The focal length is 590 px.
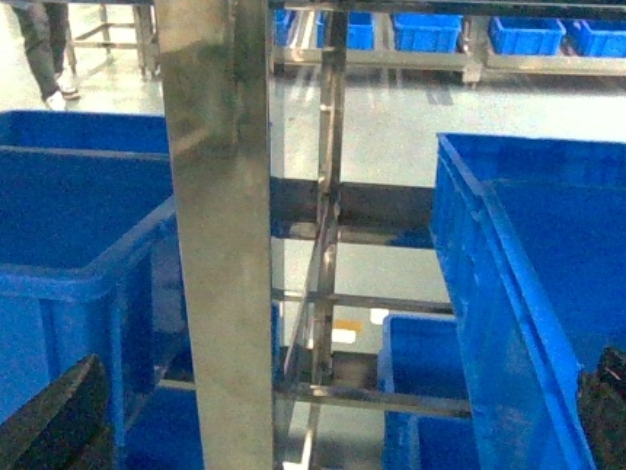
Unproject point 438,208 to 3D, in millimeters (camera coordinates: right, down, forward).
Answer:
(187, -39, 885)

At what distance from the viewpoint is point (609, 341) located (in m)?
0.616

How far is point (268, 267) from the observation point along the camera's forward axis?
234 millimetres

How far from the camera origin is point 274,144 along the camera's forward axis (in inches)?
8.67

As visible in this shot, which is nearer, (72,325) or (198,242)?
(198,242)

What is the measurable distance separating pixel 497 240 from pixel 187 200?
0.326 meters

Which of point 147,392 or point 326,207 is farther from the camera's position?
point 326,207

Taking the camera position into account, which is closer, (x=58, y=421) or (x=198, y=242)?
(x=58, y=421)

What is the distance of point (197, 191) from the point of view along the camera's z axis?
21.8 centimetres

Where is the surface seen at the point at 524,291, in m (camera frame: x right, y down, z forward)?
(0.136, 0.037, 0.381)

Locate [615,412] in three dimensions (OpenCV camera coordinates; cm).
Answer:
(4.8, 2.8, 9.4)

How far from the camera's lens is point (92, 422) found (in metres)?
0.093

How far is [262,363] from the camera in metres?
0.260

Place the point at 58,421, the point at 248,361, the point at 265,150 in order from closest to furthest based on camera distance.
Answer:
the point at 58,421
the point at 265,150
the point at 248,361

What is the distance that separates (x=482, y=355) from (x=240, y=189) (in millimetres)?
361

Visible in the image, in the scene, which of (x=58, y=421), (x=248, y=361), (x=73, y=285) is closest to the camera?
(x=58, y=421)

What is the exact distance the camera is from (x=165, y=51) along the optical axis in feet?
0.629

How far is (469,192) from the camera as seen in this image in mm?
620

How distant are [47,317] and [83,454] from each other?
0.312 m

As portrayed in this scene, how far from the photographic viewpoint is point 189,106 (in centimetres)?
20.1

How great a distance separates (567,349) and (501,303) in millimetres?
128

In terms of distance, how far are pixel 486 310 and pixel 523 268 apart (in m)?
0.102
